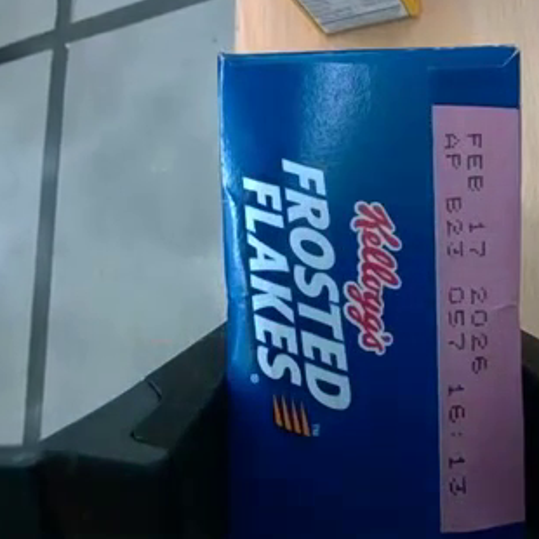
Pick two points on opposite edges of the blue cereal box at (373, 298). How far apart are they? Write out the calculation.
Real size ≈ 3.8 cm
Endpoints: (231, 300), (517, 296)
Size in pixels = sqrt((517 - 231)^2 + (300 - 296)^2) = 286 px
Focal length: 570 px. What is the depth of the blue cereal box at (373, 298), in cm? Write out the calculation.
Depth = focal length * real size / size in pixels = 570 * 3.8 / 286 = 7.6 cm
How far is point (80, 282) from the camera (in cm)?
164.3
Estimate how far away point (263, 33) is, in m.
0.250
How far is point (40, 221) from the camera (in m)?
1.753
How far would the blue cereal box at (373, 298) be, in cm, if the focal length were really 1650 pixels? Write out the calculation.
Depth = focal length * real size / size in pixels = 1650 * 3.8 / 286 = 21.9 cm
